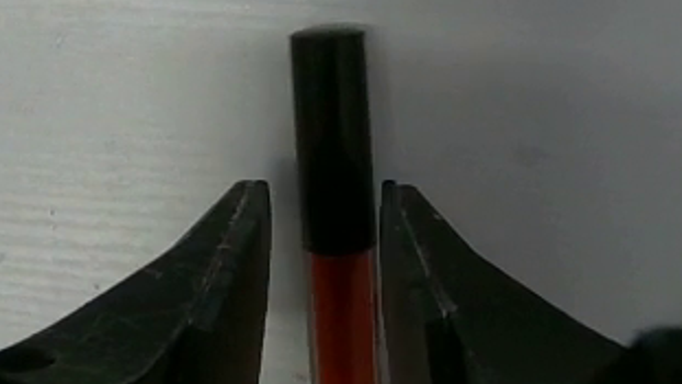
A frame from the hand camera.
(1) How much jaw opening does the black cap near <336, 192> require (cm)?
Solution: 1.2
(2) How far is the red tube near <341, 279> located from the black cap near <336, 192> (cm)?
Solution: 1.6
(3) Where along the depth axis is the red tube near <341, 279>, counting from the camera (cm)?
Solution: 15.0
